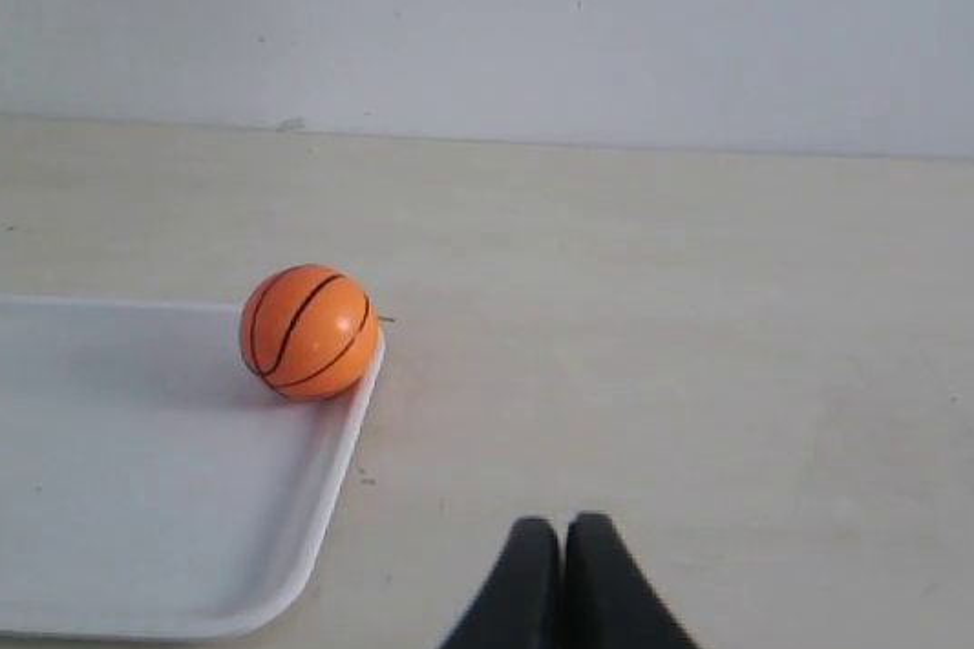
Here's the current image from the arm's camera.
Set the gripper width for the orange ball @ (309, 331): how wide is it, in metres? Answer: 0.058 metres
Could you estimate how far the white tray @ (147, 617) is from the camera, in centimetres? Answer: 32.0 centimetres
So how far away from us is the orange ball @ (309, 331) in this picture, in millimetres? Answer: 383 millimetres
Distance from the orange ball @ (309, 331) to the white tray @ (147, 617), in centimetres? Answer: 12.5 centimetres
